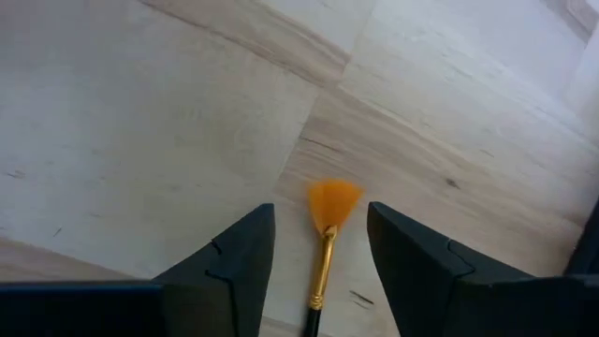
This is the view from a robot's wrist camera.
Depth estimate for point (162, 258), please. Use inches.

3.8

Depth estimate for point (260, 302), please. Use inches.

3.3

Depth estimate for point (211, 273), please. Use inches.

2.3

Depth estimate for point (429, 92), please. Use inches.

4.5

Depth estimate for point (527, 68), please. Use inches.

4.9

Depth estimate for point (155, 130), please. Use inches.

3.7

